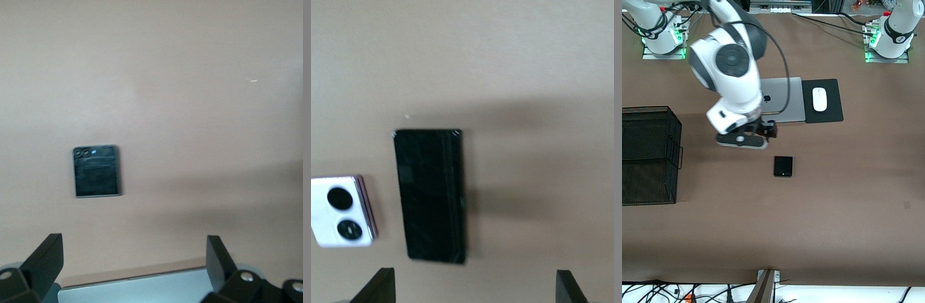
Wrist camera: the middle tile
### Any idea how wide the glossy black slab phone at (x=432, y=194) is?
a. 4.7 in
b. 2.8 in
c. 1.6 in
b

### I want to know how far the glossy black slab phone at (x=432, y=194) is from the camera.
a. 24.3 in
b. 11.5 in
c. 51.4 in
b

